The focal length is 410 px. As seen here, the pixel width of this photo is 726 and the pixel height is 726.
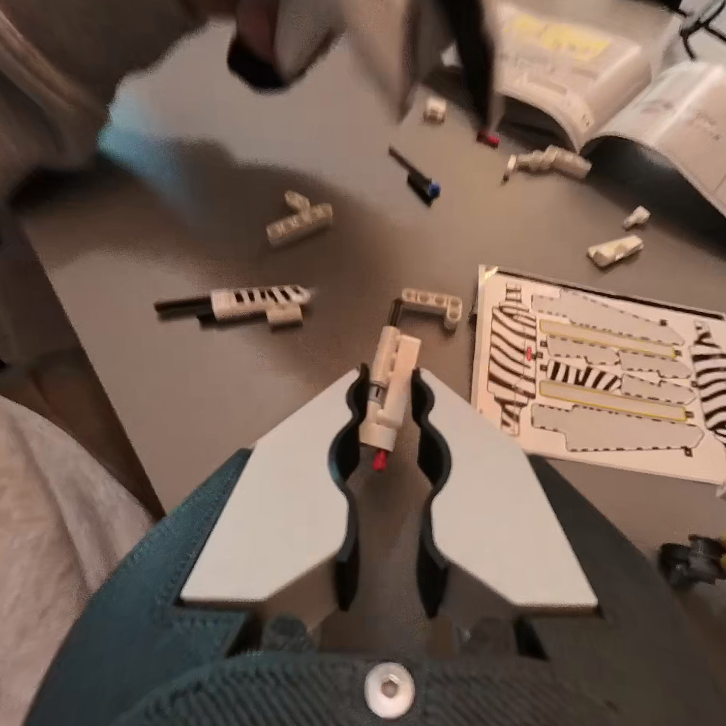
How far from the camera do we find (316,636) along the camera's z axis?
139 millimetres

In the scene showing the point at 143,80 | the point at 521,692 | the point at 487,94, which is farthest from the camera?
the point at 143,80

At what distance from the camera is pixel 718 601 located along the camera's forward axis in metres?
0.146

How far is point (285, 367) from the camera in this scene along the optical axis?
198mm

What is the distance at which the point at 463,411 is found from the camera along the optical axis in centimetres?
10.7

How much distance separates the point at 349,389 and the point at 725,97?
0.355 meters

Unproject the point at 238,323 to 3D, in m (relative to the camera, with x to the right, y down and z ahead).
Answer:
(-0.061, -0.018, 0.211)

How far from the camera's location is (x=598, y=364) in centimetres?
20.3

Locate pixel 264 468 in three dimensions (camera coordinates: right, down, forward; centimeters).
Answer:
(-2.1, 2.4, 8.8)

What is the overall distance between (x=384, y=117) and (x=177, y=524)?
0.306m

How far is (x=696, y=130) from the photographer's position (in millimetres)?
264

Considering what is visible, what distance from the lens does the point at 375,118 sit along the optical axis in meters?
0.304

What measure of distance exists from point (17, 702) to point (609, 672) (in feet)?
0.542

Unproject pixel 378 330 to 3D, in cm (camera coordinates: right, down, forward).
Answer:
(0.8, -1.5, 21.1)

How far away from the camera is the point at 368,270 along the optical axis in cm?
23.2

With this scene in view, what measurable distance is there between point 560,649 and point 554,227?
0.255 meters

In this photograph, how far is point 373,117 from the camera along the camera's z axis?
0.304 m

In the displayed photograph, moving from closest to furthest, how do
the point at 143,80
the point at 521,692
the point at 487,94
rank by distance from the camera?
the point at 521,692 → the point at 487,94 → the point at 143,80

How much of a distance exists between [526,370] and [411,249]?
97 mm

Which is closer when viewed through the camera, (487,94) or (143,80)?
(487,94)

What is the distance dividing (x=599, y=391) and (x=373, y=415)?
0.400 ft
